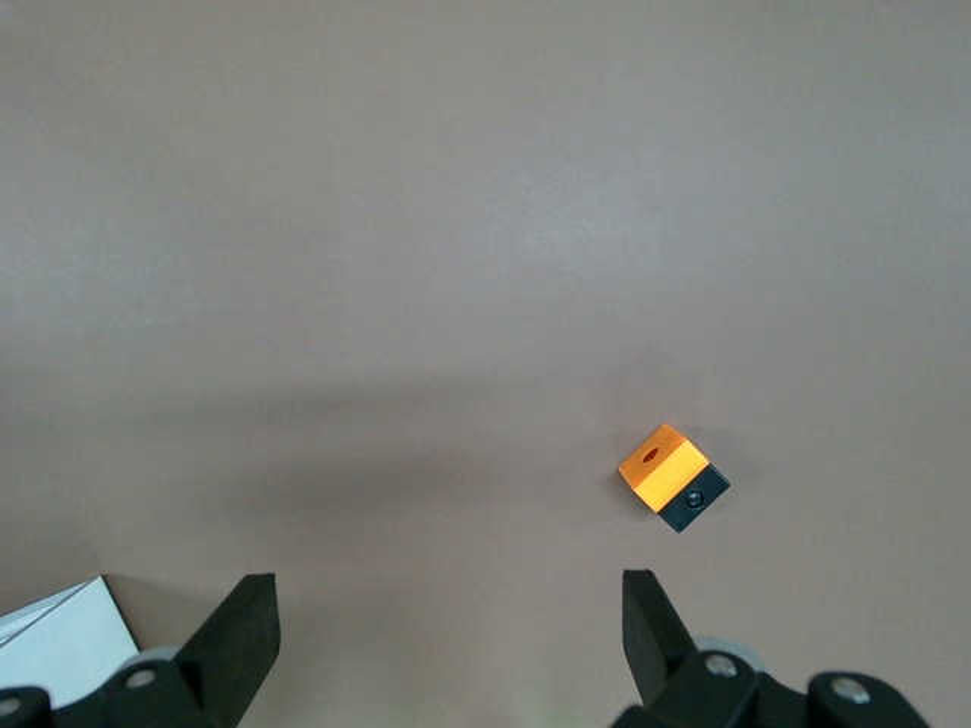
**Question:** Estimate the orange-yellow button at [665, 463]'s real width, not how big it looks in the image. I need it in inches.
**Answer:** 2.8

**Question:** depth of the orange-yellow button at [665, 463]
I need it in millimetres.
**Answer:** 559

